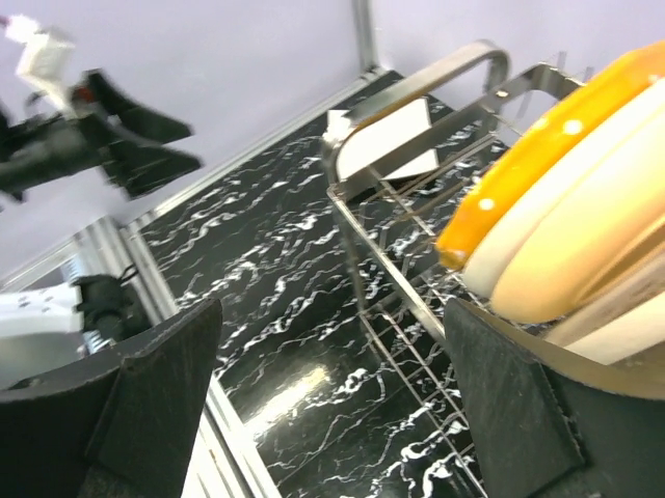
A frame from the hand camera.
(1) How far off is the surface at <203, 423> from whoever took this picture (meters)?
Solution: 0.64
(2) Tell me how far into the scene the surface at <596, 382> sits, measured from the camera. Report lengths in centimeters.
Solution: 7
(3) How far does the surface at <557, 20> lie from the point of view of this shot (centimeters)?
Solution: 57
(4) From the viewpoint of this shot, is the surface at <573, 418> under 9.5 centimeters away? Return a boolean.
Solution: True
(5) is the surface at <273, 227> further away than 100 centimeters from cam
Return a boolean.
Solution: False
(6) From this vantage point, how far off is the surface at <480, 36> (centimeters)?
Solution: 70
